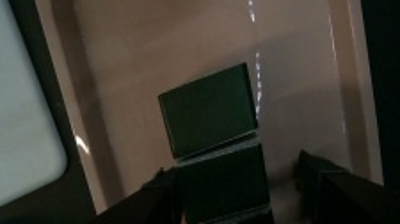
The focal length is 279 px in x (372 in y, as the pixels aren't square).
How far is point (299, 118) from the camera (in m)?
0.15
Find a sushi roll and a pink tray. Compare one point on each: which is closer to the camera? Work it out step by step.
Sushi roll: at (214, 118), depth ≈ 12.2 cm
Pink tray: at (125, 36), depth ≈ 14.4 cm
Comparison: 12.2 < 14.4
Closer: sushi roll
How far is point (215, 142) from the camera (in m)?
0.12
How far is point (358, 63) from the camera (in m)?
0.15
